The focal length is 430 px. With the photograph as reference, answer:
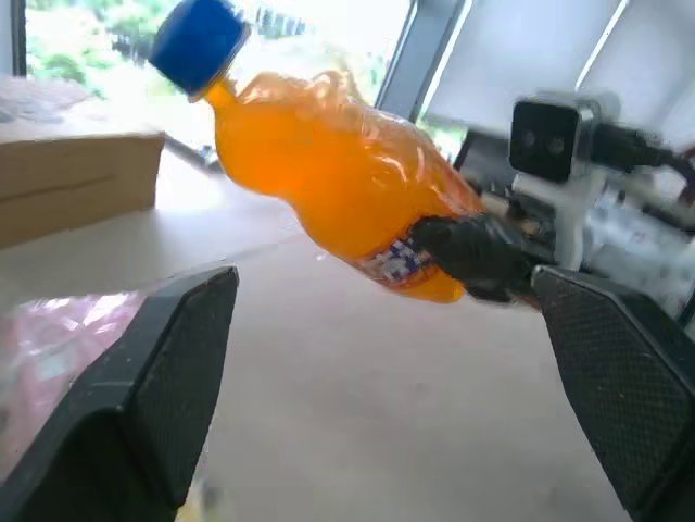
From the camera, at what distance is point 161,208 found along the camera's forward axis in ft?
1.613

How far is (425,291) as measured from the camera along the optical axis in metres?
0.183

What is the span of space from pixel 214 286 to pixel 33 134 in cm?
35.3

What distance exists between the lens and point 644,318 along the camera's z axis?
2.73 inches

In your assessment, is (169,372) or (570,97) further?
(570,97)

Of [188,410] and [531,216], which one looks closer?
[188,410]

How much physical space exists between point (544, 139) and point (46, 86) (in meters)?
0.488

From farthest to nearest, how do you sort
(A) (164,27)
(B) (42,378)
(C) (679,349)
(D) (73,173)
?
(D) (73,173) → (B) (42,378) → (A) (164,27) → (C) (679,349)

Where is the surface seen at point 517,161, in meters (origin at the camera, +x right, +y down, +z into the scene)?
(0.094, -0.056, 0.236)

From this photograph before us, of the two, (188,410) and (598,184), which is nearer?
(188,410)

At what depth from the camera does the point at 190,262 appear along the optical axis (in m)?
0.417

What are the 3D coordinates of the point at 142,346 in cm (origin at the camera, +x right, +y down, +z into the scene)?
(-3.1, 1.3, 6.4)

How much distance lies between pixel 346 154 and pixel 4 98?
15.65 inches

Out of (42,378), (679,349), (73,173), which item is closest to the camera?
(679,349)

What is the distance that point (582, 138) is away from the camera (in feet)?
0.673

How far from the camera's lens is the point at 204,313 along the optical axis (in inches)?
3.16

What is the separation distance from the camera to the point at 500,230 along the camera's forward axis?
0.551ft

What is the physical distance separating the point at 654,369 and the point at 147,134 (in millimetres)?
459

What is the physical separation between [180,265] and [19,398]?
0.218 meters

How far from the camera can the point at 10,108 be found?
1.195 feet

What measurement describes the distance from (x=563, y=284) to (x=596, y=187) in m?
0.159

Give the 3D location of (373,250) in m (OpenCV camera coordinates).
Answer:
(0.010, -0.005, 0.169)

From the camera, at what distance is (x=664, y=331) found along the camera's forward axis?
0.067m
